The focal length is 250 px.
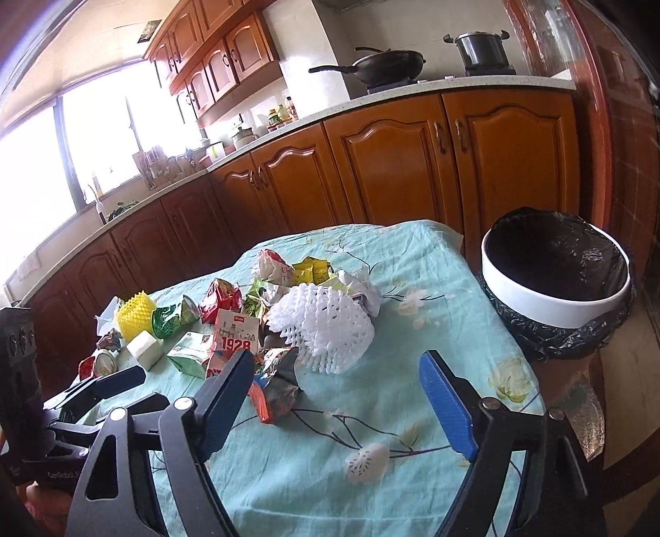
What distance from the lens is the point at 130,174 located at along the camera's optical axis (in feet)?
4.122

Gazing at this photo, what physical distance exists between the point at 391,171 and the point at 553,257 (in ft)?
2.260

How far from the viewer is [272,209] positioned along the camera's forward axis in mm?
1260

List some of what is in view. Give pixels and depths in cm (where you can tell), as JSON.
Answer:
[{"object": "orange wrapper", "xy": [264, 402], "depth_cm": 15.5}, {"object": "black bag", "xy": [550, 340], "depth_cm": 16.4}, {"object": "white foam net", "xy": [326, 330]}]

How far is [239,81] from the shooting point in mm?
1112

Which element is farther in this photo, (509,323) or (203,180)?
(203,180)

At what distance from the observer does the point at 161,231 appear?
1.172 meters

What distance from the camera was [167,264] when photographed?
48.35 inches

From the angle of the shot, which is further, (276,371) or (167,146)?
(167,146)

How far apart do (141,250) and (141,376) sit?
129.7 cm

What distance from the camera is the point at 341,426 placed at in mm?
167

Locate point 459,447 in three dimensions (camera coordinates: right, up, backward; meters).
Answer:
(0.042, -0.055, -0.066)

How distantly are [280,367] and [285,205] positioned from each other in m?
1.126

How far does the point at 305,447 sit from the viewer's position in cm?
16.0

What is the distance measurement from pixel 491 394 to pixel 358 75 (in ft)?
3.853

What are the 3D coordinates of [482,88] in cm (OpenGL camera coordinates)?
(44.0, 58.6, -49.4)

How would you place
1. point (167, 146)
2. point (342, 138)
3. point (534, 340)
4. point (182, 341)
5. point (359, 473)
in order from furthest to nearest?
point (167, 146), point (342, 138), point (182, 341), point (534, 340), point (359, 473)

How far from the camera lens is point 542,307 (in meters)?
0.167
